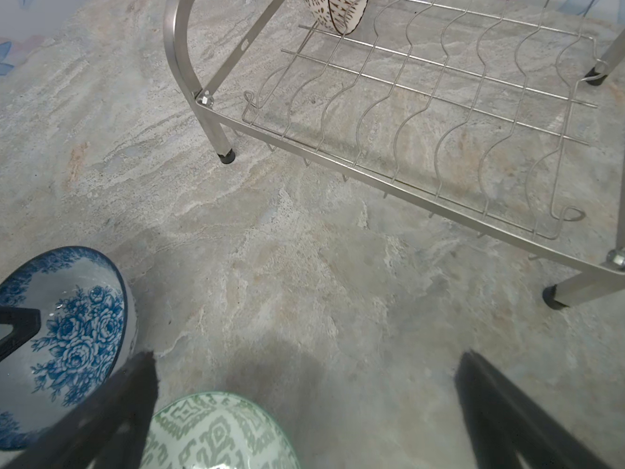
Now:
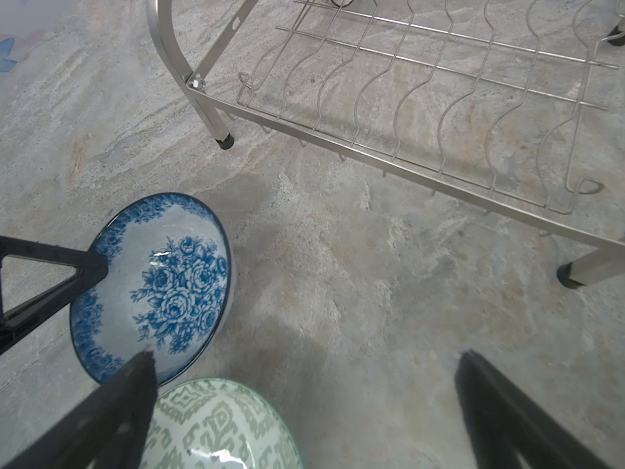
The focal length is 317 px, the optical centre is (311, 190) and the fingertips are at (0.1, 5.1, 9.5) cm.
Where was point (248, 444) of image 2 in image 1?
[245, 460]
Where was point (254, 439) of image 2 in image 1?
[251, 455]
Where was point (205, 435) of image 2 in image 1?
[202, 451]
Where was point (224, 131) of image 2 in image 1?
[226, 146]
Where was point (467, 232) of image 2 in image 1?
[459, 253]
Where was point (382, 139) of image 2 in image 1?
[379, 161]
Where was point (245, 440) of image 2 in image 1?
[242, 456]
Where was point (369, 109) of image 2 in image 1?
[367, 132]
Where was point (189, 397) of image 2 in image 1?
[189, 411]
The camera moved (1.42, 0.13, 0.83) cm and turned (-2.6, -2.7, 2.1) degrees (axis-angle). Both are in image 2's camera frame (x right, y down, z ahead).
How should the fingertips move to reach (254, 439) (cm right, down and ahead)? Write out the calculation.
In image 1: (251, 455)
Lens distortion: small
With the camera's turn undone = (251, 455) rotated by (2.6, 2.7, -2.1) degrees = (277, 431)
Parallax in x = 277 - 254 = 23 px
Pixels from centre = 277 - 311 = -34 px
Depth = (focal length × move right - pixels from centre × move ahead) / parallax = (317 × 1.42 - (-34) × 0.83) / 23 = (450.14 - (-28.22)) / 23 = 478.36 / 23 = 20.8 cm
Right of the camera ≈ -3.7 cm
Down from the camera ≈ 15.3 cm
Offset = (right, down, depth) - fingertips = (-3.7, 15.3, 20.8) - (0.1, 5.1, 9.5) = (-3.8, 10.2, 11.3) cm
If I closed now, would that point be between the fingertips? no
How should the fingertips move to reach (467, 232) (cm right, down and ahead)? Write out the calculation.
In image 1: (459, 253)
Lens distortion: small, but non-square pixels can throw off triangulation
Depth by eye ≈ 25.5 cm
Right of the camera ≈ 12.6 cm
Down from the camera ≈ 3.2 cm
Offset = (right, down, depth) - fingertips = (12.6, 3.2, 25.5) - (0.1, 5.1, 9.5) = (12.5, -1.9, 16.0) cm
If I closed now, would that point be between the fingertips? no
